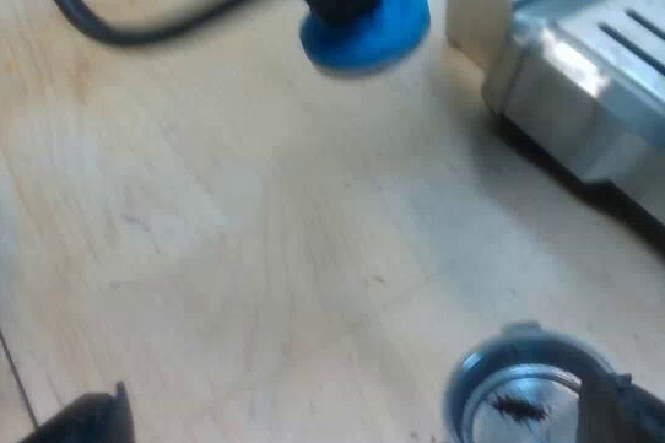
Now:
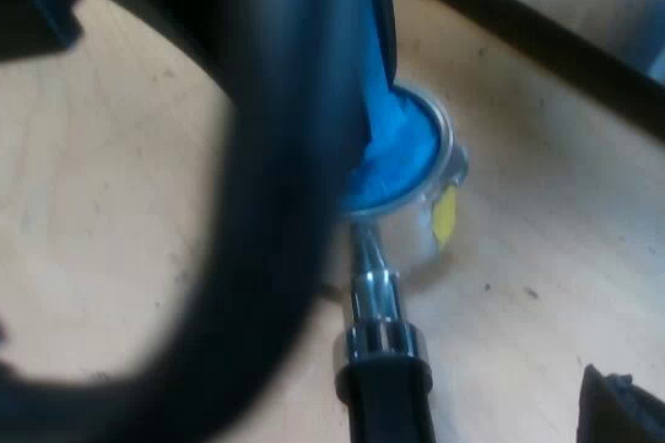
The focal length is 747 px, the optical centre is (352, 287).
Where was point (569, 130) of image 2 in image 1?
out of view
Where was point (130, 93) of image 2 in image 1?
[344, 293]
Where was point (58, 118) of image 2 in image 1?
[282, 311]
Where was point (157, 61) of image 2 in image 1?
[369, 262]
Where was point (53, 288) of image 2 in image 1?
out of view
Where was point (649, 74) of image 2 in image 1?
out of view
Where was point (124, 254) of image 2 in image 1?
out of view
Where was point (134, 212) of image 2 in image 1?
[344, 420]
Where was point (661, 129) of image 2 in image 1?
out of view
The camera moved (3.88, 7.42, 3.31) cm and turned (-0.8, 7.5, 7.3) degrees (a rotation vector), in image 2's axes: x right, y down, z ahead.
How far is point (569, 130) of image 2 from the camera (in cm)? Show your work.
Same point in image 1: out of view, so can't triangulate
Estimated depth: about 26.5 cm
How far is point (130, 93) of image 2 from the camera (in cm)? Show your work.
Same point in image 1: (344, 293)
Lens distortion: small
Without the rotation = (344, 293) rotated by (0.8, -7.5, -7.3) degrees = (246, 290)
Disparity in y = 290 - 93 = 197 px
Pixels from centre = 290 - 287 = 3 px
Depth = (focal length * move down - pixels from centre * move ahead) / disparity = (747 * 7.42 - 3 * 3.31) / 197 = (5542.74 - 9.93) / 197 = 5532.81 / 197 = 28.1 cm
